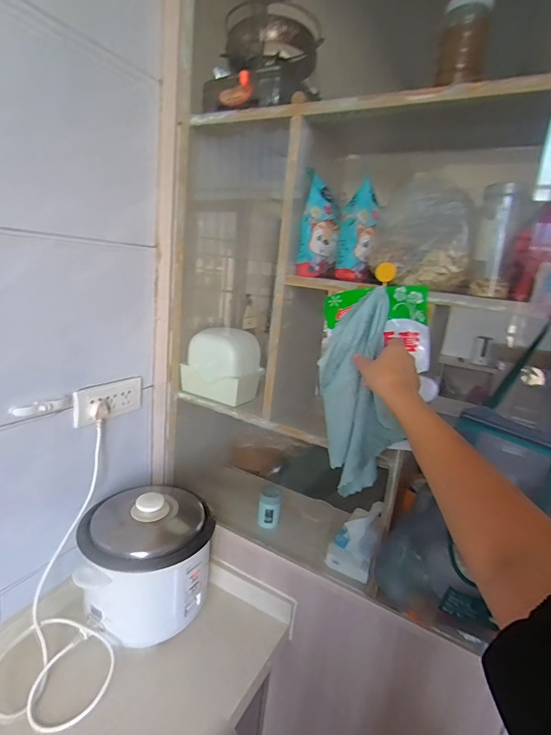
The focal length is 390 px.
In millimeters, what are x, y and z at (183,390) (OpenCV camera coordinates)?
(-203, 51, 873)

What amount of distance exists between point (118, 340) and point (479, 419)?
0.666 metres

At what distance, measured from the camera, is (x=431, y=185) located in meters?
0.631

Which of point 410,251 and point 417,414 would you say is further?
point 410,251

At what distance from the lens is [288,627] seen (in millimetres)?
811

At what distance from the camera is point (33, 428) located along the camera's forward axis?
0.678 metres

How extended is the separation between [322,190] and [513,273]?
32.3 cm

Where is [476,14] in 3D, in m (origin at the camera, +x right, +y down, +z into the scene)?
(0.301, -0.529, 0.591)

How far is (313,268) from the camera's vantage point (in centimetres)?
68.3

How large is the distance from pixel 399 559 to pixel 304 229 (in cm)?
55.0

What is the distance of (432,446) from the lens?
0.406 metres

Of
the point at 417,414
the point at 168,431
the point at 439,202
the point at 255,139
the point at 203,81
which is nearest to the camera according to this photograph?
the point at 417,414

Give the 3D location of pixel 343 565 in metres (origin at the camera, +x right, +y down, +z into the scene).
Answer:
(0.131, 0.377, 0.752)

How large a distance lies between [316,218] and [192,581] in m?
0.675

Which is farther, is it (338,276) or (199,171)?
(199,171)

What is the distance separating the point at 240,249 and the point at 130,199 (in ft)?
1.596

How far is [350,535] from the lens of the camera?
0.770 m

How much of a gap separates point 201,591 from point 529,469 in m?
0.611

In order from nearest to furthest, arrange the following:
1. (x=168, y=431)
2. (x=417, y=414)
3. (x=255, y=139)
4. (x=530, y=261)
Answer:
1. (x=417, y=414)
2. (x=530, y=261)
3. (x=168, y=431)
4. (x=255, y=139)

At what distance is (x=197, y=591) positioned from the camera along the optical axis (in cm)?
75.0

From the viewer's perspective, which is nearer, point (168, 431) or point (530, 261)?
point (530, 261)

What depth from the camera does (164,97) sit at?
0.740 meters

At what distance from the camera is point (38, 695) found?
2.059ft
